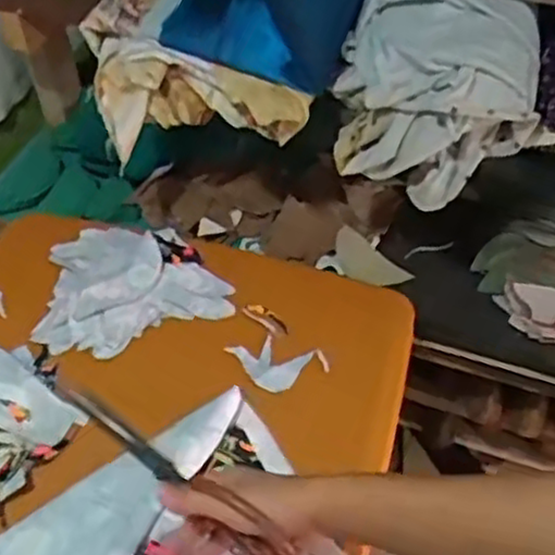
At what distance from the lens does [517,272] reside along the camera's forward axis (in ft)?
2.986

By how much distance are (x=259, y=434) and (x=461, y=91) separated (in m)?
0.360

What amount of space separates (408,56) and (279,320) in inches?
11.23

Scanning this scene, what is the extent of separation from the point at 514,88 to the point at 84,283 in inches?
18.67

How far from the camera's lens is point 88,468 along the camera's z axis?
2.167 ft

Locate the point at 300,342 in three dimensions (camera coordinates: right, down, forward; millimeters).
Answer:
(24, 65, 764)

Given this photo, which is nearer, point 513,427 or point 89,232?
point 89,232

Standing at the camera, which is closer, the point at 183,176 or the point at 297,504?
the point at 297,504

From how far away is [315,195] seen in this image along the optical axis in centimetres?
105.6

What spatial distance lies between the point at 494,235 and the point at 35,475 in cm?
59.2

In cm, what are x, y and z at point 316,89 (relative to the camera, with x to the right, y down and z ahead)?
(3.9, -18.9, 77.6)

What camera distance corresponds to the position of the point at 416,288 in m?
0.925

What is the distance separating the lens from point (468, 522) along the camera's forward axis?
44.4 cm

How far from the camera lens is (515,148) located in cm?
73.9

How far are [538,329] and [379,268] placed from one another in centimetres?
20.5

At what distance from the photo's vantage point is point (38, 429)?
2.307 ft

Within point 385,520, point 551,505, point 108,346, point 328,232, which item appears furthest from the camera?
point 328,232

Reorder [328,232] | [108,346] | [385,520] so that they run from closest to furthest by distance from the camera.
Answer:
1. [385,520]
2. [108,346]
3. [328,232]

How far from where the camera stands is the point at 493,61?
69.3 cm

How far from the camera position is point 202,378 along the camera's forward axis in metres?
0.743

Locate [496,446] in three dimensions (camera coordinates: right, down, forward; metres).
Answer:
(0.365, 0.282, 1.254)

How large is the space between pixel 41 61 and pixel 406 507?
2.989ft
